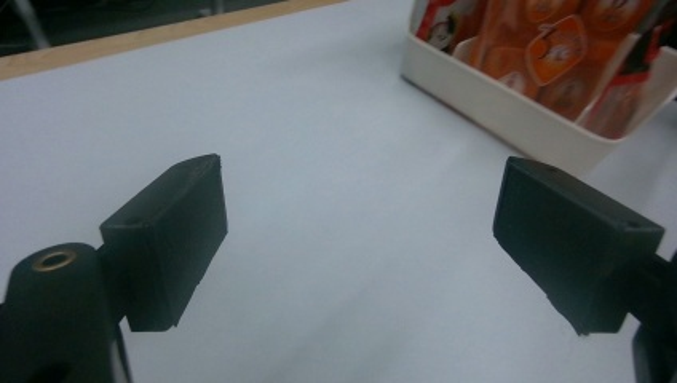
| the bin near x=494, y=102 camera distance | 318 millimeters |
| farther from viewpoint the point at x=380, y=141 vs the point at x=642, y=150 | the point at x=642, y=150 |
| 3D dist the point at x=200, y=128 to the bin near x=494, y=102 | 261 millimeters |
